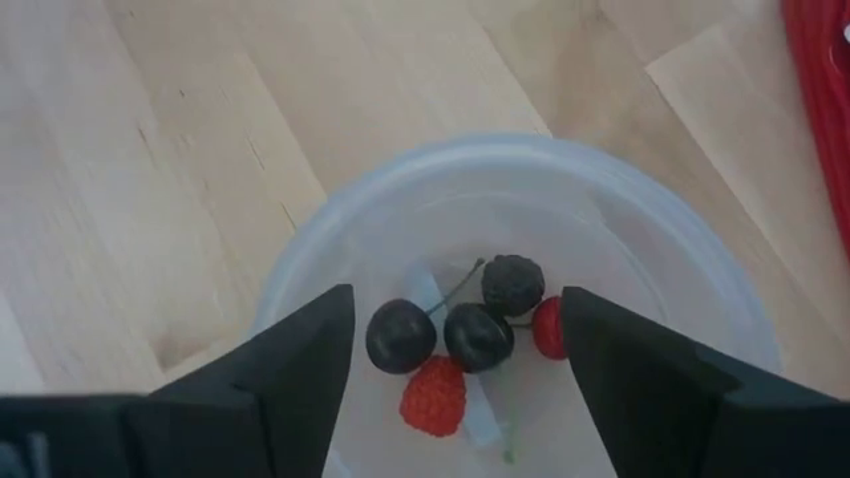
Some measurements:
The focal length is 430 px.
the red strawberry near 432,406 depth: 14.7 cm.
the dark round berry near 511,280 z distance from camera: 15.3 cm.
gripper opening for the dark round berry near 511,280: 2.2 cm.
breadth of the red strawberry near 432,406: 2.1 cm.
